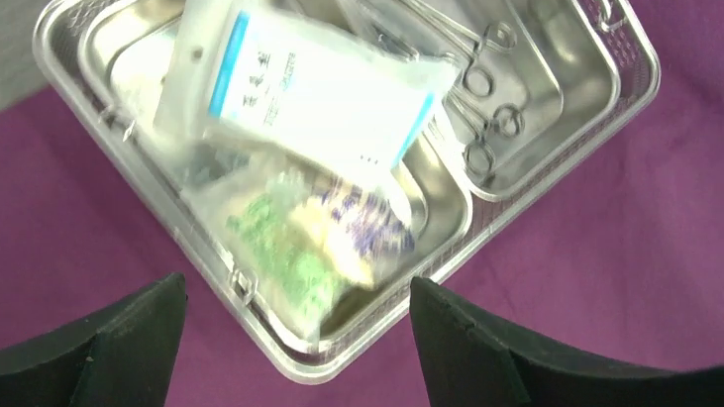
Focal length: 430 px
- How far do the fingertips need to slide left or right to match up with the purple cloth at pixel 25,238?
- 17.5 cm to the left
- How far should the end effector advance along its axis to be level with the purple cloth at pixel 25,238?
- about 8.9 cm
